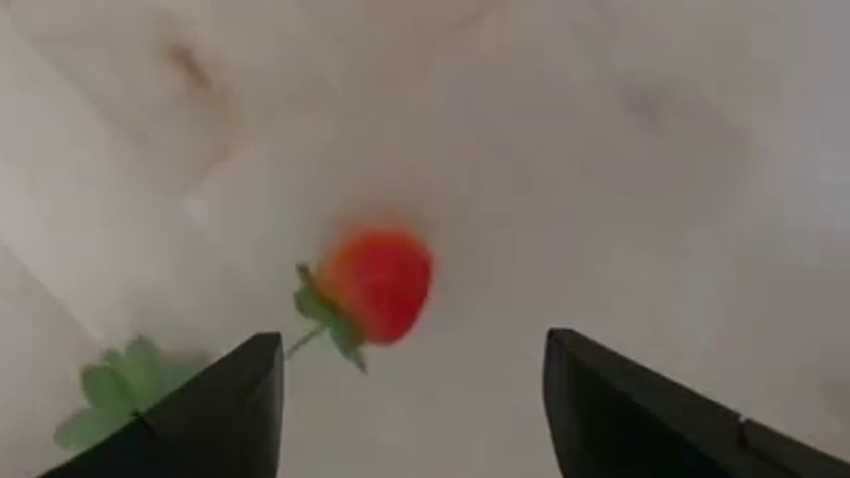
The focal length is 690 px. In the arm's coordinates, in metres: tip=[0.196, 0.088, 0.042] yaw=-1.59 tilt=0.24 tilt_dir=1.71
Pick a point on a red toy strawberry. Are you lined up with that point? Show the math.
Red toy strawberry: at (364, 298)
Going straight down, the gripper lands at: (443, 239)
Offset right in the picture ≈ -0.018 m
Offset up in the picture ≈ -0.015 m
Picture right, in the arm's axes = (cos(yaw), sin(yaw)) = (cos(-1.59), sin(-1.59)) = (-0.019, -1.000)
Picture up, in the arm's axes = (-sin(yaw), cos(yaw)) = (1.000, -0.019)
Move = offset right · picture right + offset up · picture up = -0.018 · (-0.019, -1.000) + (-0.015) · (1.000, -0.019) = (-0.015, 0.018) m
Target = tip + move = (0.196, 0.088) + (-0.015, 0.018) = (0.181, 0.106) m
Length of the move = √((-0.015)² + 0.018²) = 0.023 m
Lined up (within 0.02 m)? 0.023 ≥ 0.02, so no
